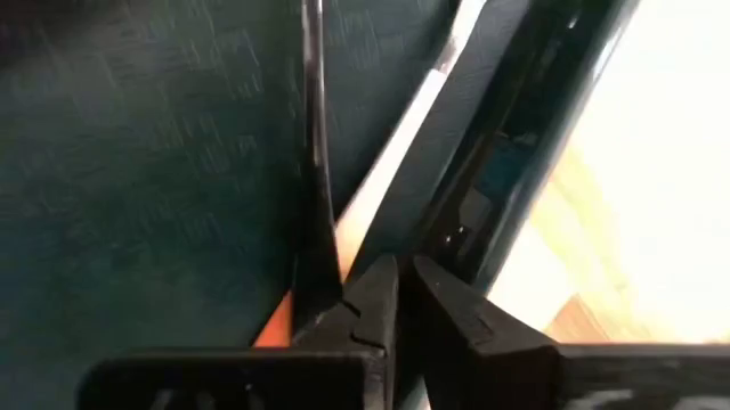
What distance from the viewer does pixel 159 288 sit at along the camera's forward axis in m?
0.094

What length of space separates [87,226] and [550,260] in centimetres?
15.2

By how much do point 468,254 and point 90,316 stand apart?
0.098 m

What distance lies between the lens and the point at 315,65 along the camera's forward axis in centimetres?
9.4

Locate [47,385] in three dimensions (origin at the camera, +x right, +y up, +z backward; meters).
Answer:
(-0.078, -0.043, -0.089)

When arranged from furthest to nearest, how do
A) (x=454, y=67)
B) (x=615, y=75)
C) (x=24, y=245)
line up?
(x=615, y=75), (x=454, y=67), (x=24, y=245)

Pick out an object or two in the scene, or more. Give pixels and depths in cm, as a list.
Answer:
- tray floor (136, 171): 8.7 cm
- fork (376, 195): 10.8 cm

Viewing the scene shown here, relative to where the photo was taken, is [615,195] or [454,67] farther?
[615,195]

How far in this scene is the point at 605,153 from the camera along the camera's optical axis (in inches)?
5.83

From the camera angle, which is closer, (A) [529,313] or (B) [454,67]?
(B) [454,67]

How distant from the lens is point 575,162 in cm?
14.2

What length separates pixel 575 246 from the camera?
0.500 feet

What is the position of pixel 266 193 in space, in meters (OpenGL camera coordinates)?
(-0.027, 0.004, -0.097)

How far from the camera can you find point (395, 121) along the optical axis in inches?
4.13

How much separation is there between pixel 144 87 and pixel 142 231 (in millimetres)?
34

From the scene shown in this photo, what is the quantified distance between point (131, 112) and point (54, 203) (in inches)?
1.05

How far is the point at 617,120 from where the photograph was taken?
0.478 feet

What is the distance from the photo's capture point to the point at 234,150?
93 mm
